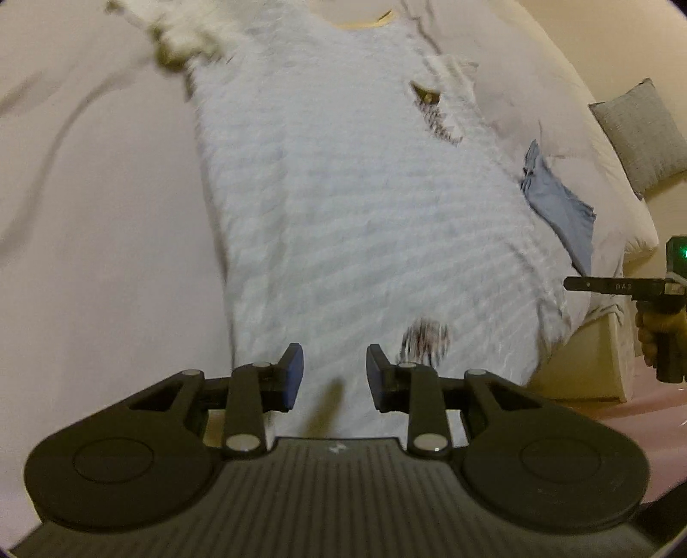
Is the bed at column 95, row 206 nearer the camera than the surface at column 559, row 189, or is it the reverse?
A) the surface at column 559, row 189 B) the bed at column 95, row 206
B
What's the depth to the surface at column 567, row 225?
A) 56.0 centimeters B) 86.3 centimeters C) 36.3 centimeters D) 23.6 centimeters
A
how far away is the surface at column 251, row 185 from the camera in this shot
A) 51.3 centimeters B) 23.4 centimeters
B
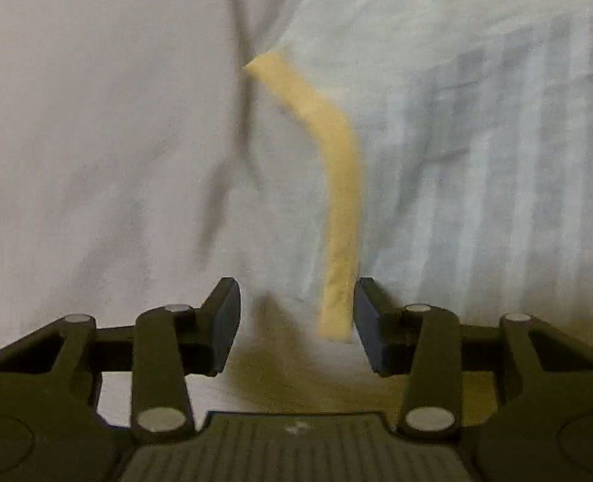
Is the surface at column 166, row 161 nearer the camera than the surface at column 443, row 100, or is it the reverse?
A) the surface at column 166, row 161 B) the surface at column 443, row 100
B
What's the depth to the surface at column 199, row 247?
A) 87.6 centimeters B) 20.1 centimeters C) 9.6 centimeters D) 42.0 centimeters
B
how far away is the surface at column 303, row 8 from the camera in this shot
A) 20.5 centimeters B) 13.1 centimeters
A
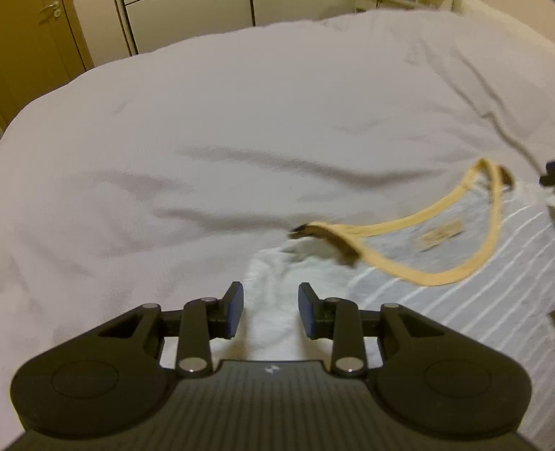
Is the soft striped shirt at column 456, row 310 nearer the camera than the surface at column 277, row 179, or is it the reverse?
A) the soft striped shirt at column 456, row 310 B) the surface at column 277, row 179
A
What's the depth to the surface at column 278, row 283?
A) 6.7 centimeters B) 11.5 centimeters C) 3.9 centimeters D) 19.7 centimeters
D
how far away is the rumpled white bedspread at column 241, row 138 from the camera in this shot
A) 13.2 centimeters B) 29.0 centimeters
B
